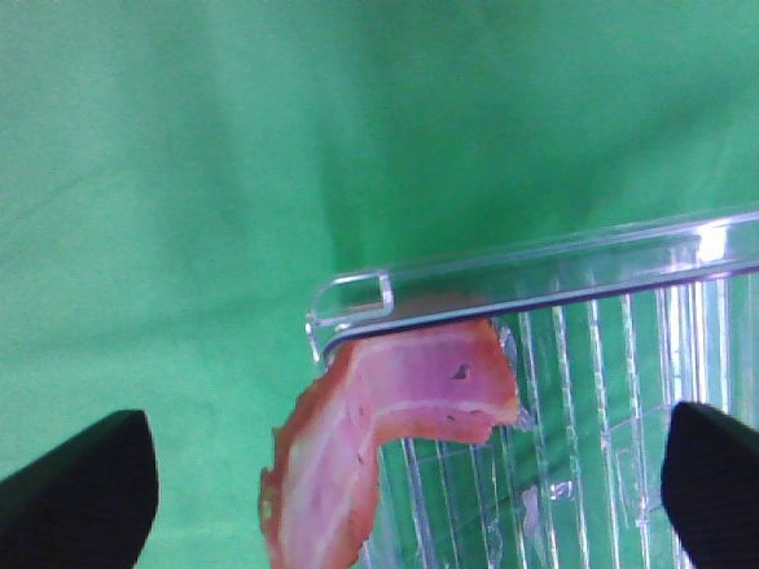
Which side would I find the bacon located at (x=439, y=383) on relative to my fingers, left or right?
right

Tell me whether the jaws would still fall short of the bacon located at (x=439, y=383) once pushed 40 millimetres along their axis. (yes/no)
yes

